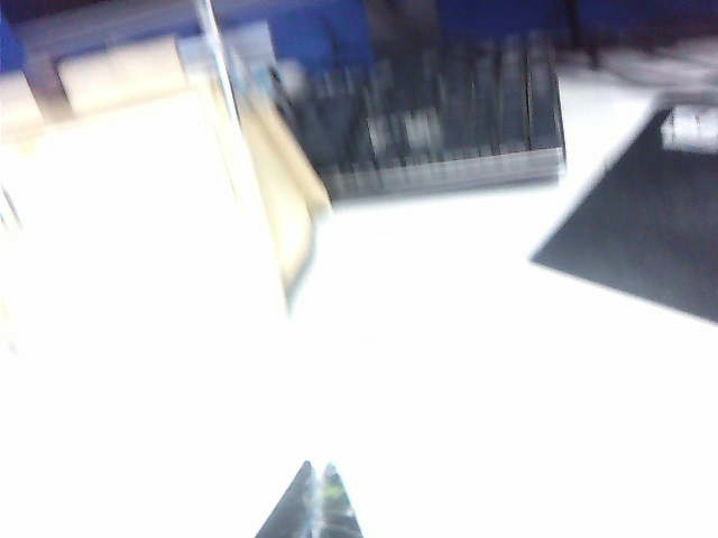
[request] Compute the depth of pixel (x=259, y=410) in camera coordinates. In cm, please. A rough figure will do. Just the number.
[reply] 26
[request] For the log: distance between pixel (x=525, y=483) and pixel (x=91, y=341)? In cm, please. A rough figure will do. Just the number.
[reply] 26
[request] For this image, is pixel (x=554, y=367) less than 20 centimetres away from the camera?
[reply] No.
